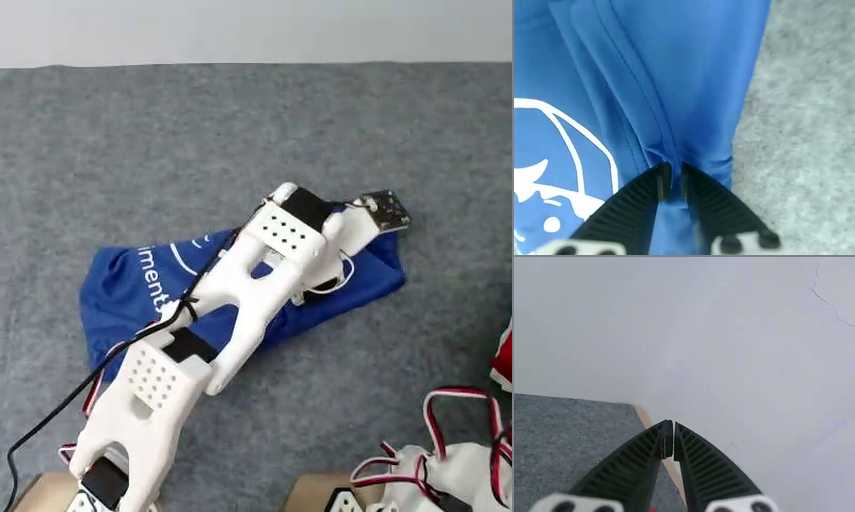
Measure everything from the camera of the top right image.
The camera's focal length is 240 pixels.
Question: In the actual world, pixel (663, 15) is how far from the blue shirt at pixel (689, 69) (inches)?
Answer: 1.1 in

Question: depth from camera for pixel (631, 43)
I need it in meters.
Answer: 0.118 m

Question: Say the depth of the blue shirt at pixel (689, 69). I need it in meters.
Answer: 0.119 m

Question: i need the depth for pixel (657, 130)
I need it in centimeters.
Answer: 13.1 cm

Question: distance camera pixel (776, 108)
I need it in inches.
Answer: 5.2 in

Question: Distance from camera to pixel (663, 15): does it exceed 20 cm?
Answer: Nope

